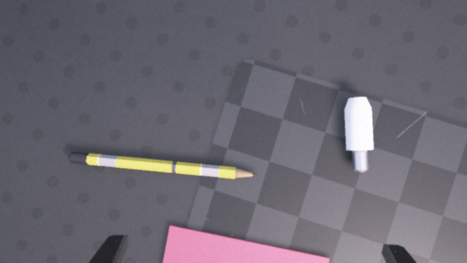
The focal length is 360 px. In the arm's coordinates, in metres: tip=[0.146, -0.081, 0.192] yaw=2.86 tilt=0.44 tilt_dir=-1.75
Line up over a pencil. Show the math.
Pencil: pixel (158, 165)
Where the gripper would land: (254, 201)
Gap right in the picture ≈ -0.064 m
Gap up in the picture ≈ 0.022 m
Picture right, in the arm's axes = (cos(yaw), sin(yaw)) = (cos(2.86), sin(2.86)) = (-0.961, 0.278)
Picture up, in the arm's axes = (-sin(yaw), cos(yaw)) = (-0.278, -0.961)
Move = gap right × picture right + gap up × picture up = -0.064 × (-0.961, 0.278) + 0.022 × (-0.278, -0.961) = (0.055, -0.039) m
New position = tip + move = (0.146, -0.081) + (0.055, -0.039) = (0.201, -0.120) m
Length of the move = √(0.055² + (-0.039)²) = 0.067 m
Already lined up (within 0.02 m)? 0.067 ≥ 0.02, so no
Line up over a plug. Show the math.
Plug: pixel (359, 131)
Where the gripper would land: (254, 201)
Gap right in the picture ≈ 0.063 m
Gap up in the picture ≈ 0.048 m
Picture right, in the arm's axes = (cos(yaw), sin(yaw)) = (cos(2.86), sin(2.86)) = (-0.961, 0.278)
Picture up, in the arm's axes = (-sin(yaw), cos(yaw)) = (-0.278, -0.961)
Move = gap right × picture right + gap up × picture up = 0.063 × (-0.961, 0.278) + 0.048 × (-0.278, -0.961) = (-0.074, -0.029) m
New position = tip + move = (0.146, -0.081) + (-0.074, -0.029) = (0.072, -0.110) m
Length of the move = √((-0.074)² + (-0.029)²) = 0.079 m
Already lined up (within 0.02 m)? 0.079 ≥ 0.02, so no
